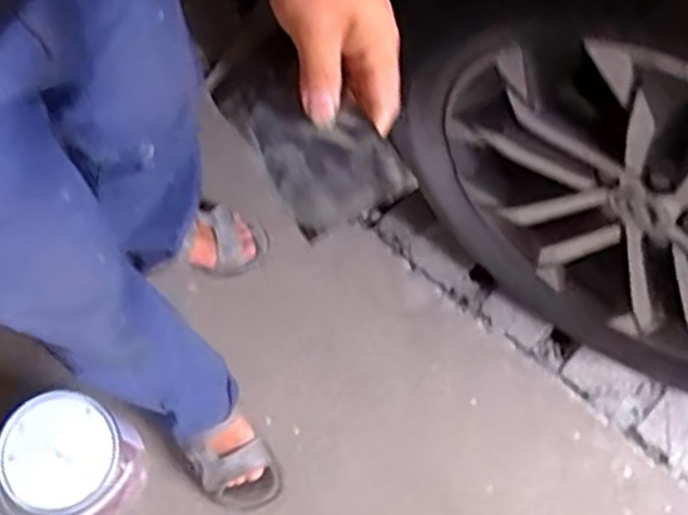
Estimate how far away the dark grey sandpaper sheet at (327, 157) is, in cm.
47.7
